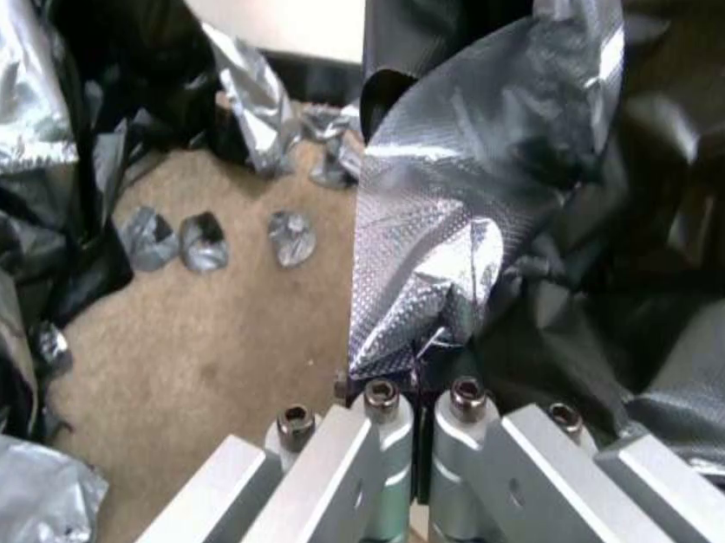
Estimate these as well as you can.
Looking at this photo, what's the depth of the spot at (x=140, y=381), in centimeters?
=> 37.3 centimeters
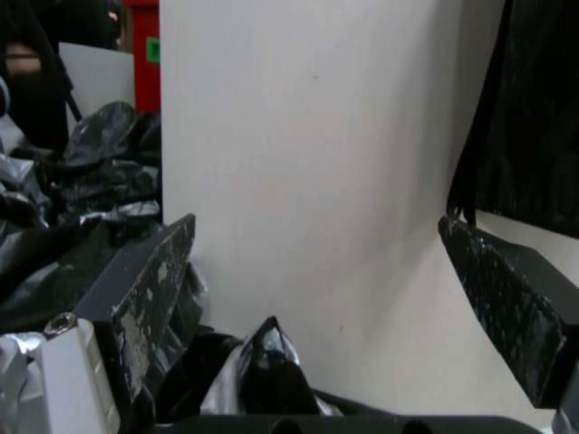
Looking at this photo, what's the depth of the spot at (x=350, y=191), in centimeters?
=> 48.6 centimeters
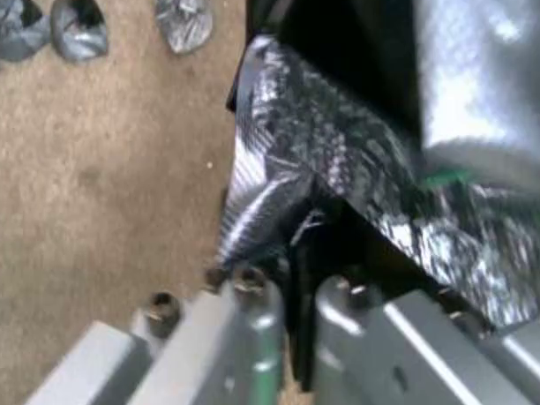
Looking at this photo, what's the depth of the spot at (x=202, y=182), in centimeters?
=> 33.2 centimeters
